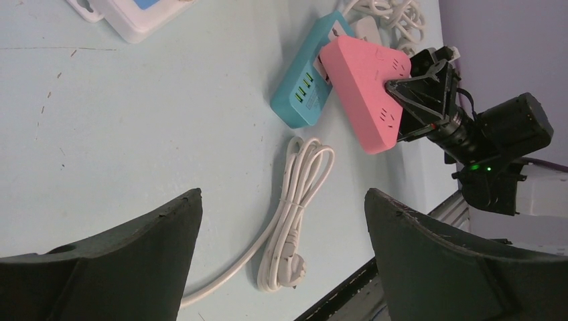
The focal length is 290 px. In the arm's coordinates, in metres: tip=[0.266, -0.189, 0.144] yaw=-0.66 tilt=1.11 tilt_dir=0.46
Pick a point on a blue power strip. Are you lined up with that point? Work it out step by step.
Blue power strip: at (299, 99)
Where the gripper would land if lowered vertically: (180, 191)
Gap right in the image ≈ 0.117 m
Gap up in the image ≈ 0.097 m
Image right, in the arm's axes = (cos(yaw), sin(yaw)) = (cos(-0.66), sin(-0.66)) = (0.790, -0.613)
Image up, in the arm's axes = (-sin(yaw), cos(yaw)) = (0.613, 0.790)
Move = gap right * image right + gap up * image up = 0.117 * (0.790, -0.613) + 0.097 * (0.613, 0.790) = (0.152, 0.005) m
New position = tip + move = (0.266, -0.189) + (0.152, 0.005) = (0.418, -0.184) m
Distance to move = sqrt(0.152^2 + 0.005^2) = 0.152 m
Lined up (within 0.02 m)? 0.152 >= 0.02, so no
